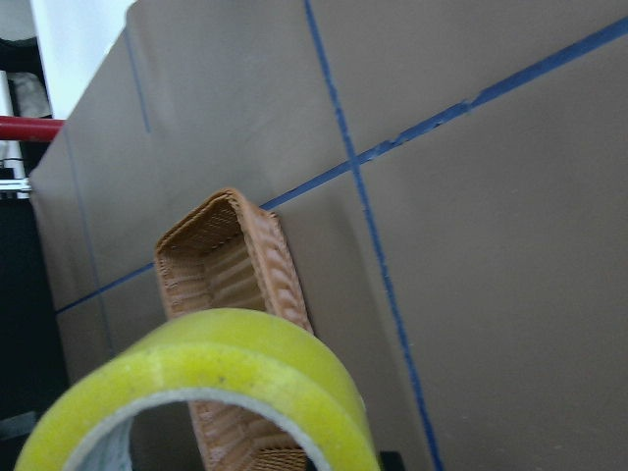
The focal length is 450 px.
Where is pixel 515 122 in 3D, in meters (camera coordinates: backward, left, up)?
(-0.334, -0.148, 0.082)

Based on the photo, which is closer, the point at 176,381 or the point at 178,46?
the point at 176,381

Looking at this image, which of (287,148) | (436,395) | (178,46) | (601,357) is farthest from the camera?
(178,46)

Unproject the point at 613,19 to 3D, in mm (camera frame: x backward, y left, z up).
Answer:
(-284, -188, 135)

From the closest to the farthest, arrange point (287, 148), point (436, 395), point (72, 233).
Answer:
point (436, 395) → point (287, 148) → point (72, 233)

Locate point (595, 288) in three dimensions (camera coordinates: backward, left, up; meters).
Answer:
(-0.307, -0.190, -0.037)

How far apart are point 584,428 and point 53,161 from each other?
4.131 feet

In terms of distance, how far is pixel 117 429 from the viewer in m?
0.115

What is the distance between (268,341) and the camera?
0.118 metres

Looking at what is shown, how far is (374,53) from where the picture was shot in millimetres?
417

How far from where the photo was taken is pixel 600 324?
12.09 inches

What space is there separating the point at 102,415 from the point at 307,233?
0.408 m

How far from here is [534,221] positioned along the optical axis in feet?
1.088

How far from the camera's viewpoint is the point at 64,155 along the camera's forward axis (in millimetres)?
1101

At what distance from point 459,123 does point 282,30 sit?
9.71 inches

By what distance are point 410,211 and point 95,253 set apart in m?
0.840

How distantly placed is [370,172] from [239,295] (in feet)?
0.886

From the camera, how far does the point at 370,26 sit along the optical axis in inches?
16.45

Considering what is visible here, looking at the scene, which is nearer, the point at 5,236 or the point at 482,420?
the point at 482,420

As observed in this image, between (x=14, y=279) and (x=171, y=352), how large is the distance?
4.706ft

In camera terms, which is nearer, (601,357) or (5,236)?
(601,357)

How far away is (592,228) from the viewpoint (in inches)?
12.02

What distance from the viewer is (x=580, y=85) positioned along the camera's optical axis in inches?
11.86
